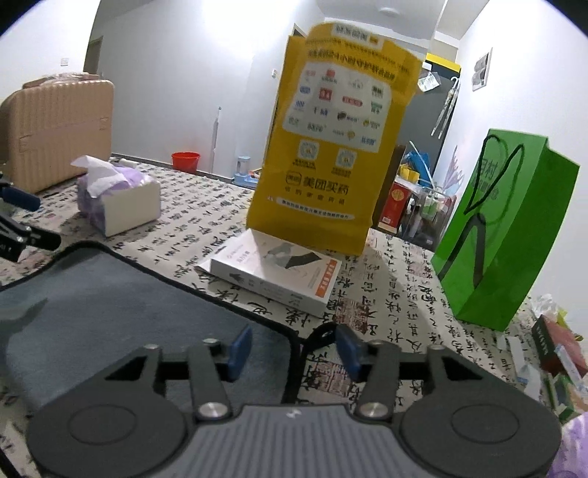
Q1. depth check: pixel (238, 50) beyond pixel (468, 63)?
A1. Yes

Q2. Guess how far pixel (519, 325) is from the lens.
A2. Roughly 0.33 m.

Q3. Estimate the camera's range to pixel (282, 422).
A3. 0.05 m from the camera.

